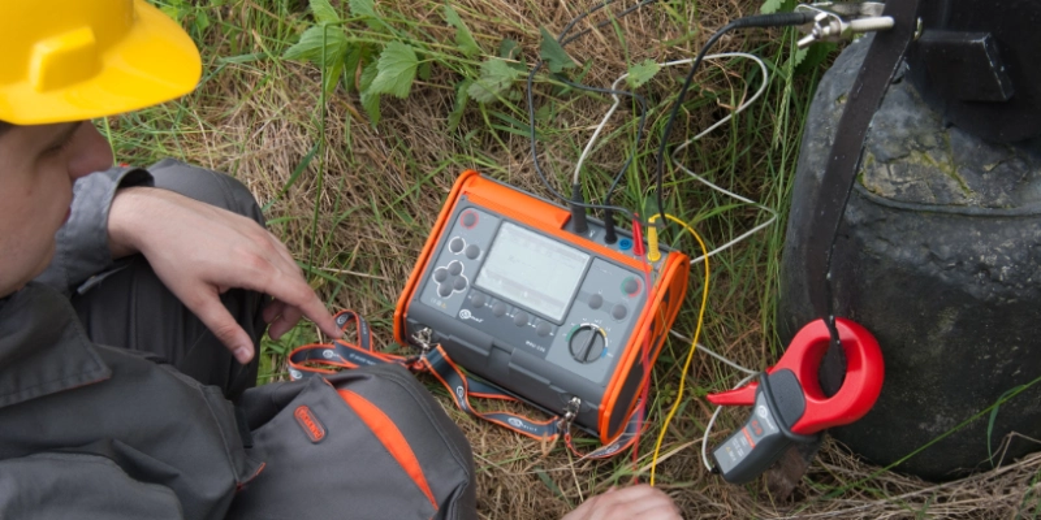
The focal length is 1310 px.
1. Estimate the distance that separates the jacket sleeve located at column 89, row 229 and the yellow test lead located at column 694, row 341. In meters, please. Return JSON.
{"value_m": 0.62}
2. need width of the orange and grey meter casing
In meters, please. Return JSON.
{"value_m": 0.27}
3. Say how far the orange and grey meter casing located at column 540, row 303 is from the grey work trousers located at column 162, row 312. In meters, please. Return JSON.
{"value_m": 0.39}
4. the white cable located at column 709, row 185 or the jacket sleeve located at column 89, row 229 nearer to camera
Return JSON.
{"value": "jacket sleeve"}
